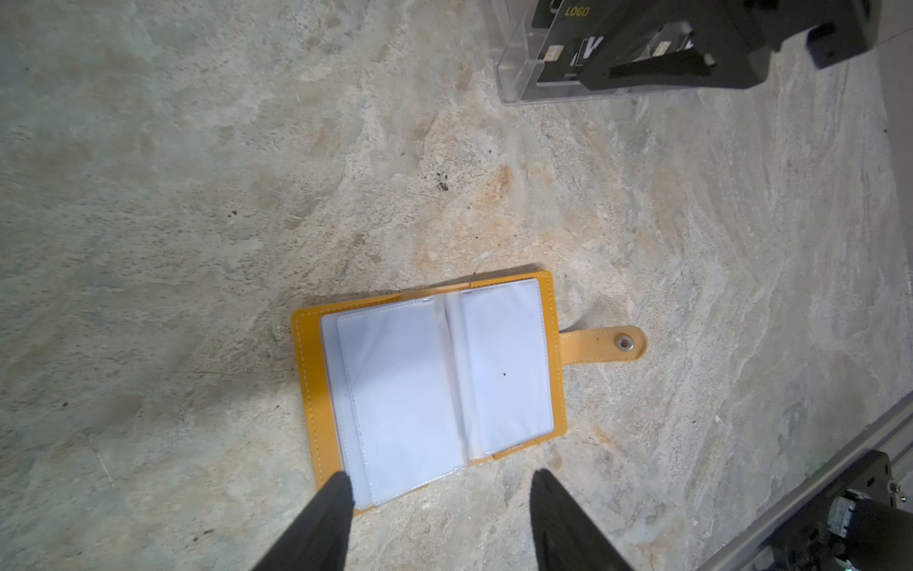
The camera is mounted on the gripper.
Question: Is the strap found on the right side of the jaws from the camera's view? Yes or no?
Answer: Yes.

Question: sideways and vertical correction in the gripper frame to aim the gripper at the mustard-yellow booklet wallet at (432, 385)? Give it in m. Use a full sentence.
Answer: To center the mustard-yellow booklet wallet at (432, 385) on the tool axis, the gripper moves 0.006 m left and 0.033 m down.

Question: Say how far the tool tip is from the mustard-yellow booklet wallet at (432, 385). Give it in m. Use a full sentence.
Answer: Right now, the mustard-yellow booklet wallet is 0.084 m from the gripper tips.

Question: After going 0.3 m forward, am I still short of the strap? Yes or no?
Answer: No.

